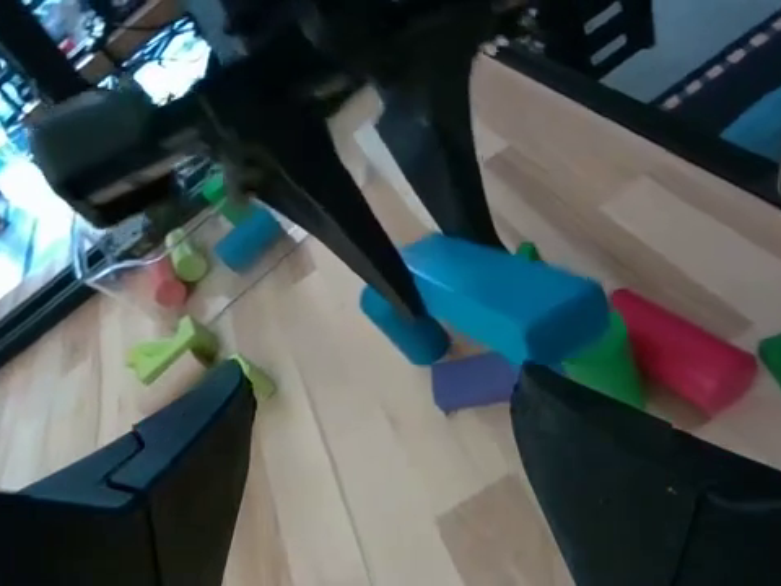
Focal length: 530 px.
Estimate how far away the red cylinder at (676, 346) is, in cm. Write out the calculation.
Physical size ~ 2.9 cm
Edge pixels: (658, 381), (690, 323)
Size in the image = sqrt((690 - 658)**2 + (381 - 323)**2) = 66 px
Distance = focal length * physical size / size in the image = 530 * 2.9 / 66 = 23.3 cm
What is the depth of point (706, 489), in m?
0.06
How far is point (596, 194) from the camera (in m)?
0.33
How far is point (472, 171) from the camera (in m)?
0.17
